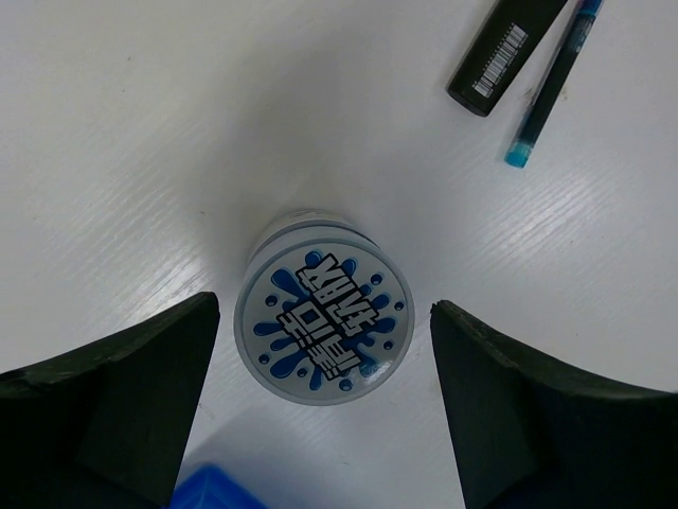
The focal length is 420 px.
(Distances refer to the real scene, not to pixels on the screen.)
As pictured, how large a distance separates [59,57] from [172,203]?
0.240 feet

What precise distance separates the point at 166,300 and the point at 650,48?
27.6 cm

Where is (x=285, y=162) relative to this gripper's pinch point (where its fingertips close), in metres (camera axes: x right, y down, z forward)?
(-0.019, -0.062, 0.047)

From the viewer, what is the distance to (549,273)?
232 mm

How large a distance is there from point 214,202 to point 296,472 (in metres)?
0.16

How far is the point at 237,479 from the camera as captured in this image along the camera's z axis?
0.23 meters

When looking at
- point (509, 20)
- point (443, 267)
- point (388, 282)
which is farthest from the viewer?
point (443, 267)

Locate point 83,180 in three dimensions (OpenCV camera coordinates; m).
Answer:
(-0.114, -0.035, 0.184)

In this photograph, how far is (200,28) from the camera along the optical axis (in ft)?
0.58

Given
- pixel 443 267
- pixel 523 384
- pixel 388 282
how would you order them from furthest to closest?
pixel 443 267
pixel 388 282
pixel 523 384

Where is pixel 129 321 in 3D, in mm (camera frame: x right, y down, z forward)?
(-102, 31, 202)

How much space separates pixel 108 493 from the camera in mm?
84

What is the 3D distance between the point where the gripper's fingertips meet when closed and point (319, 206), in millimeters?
69

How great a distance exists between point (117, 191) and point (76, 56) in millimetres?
57

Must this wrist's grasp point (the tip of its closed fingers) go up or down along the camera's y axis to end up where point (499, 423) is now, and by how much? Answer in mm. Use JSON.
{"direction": "down", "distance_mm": 17}

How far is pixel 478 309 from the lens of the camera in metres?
0.23

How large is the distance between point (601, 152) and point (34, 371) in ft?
0.84

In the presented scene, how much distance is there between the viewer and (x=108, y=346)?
94mm

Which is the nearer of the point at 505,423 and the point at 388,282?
the point at 505,423

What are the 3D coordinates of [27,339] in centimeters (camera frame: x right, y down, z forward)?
(-14.9, 3.9, 19.6)

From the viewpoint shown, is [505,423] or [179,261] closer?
[505,423]

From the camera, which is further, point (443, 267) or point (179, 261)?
point (443, 267)

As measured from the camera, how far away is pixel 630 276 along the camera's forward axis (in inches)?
9.49

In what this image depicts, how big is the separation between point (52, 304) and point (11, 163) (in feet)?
0.21

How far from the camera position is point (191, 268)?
7.91 inches

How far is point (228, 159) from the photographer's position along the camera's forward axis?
192mm

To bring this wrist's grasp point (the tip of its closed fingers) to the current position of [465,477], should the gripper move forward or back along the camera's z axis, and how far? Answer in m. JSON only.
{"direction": "back", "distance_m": 0.042}
